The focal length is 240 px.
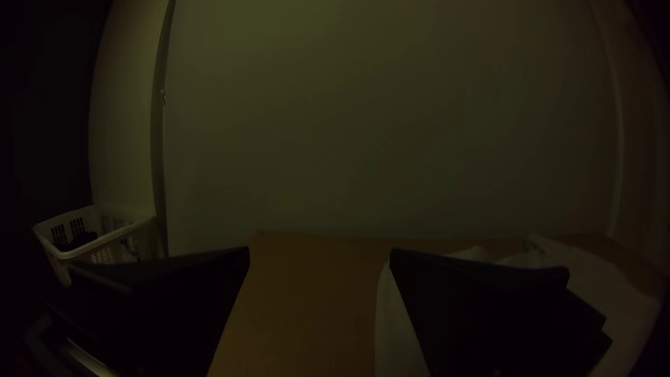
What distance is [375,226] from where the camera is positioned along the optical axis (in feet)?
1.908

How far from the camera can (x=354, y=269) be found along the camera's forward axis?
404mm

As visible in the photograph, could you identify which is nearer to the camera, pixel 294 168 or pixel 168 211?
pixel 294 168

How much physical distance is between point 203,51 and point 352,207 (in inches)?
23.99

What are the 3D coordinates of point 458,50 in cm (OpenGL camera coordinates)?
(34.8, 35.4, -45.4)

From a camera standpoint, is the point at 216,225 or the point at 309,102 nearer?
the point at 309,102

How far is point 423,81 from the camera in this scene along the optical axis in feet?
1.612

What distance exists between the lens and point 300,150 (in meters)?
0.572

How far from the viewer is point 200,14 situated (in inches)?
20.80

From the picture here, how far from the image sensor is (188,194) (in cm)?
65.1

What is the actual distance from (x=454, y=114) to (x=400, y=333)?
0.493 meters

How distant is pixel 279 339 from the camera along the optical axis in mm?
233

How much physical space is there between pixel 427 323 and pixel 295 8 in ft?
2.237

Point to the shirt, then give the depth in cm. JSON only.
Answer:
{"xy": [398, 329], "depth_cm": 24.5}

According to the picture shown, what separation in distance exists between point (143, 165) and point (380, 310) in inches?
32.41

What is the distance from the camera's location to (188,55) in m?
0.563

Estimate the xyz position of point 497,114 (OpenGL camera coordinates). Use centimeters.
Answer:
(45.7, 19.8, -47.1)
